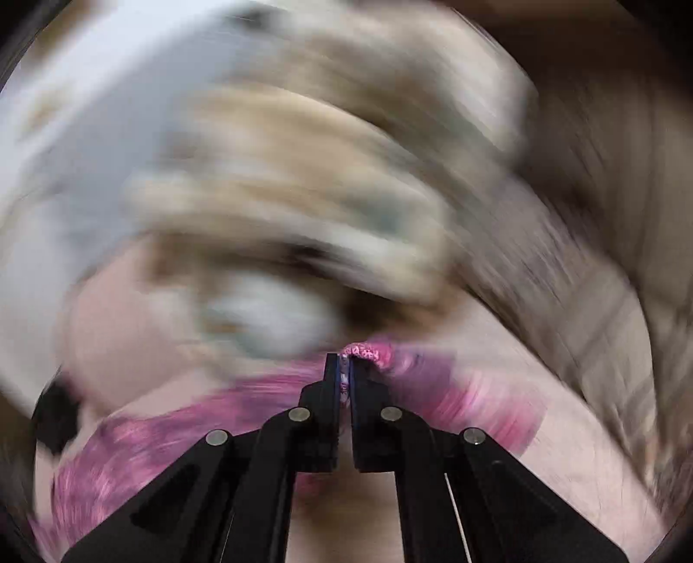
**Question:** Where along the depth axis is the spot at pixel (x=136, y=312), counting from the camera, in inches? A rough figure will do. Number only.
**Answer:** 14

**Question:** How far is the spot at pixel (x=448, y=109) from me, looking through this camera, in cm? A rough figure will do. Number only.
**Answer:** 20

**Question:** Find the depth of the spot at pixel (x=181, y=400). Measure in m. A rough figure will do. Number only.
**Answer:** 0.37

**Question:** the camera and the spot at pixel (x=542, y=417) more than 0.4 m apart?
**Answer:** No.

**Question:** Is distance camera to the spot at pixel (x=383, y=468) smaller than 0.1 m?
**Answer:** Yes.

